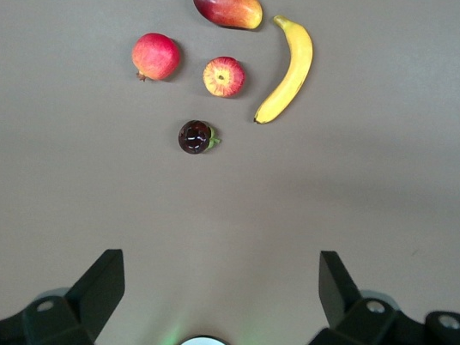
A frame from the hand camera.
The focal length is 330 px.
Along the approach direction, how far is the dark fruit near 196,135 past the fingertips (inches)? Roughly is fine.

17 inches

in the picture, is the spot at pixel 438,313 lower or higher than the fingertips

lower

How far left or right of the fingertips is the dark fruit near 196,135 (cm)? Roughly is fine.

left by 7 centimeters

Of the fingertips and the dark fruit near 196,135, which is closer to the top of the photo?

the dark fruit near 196,135

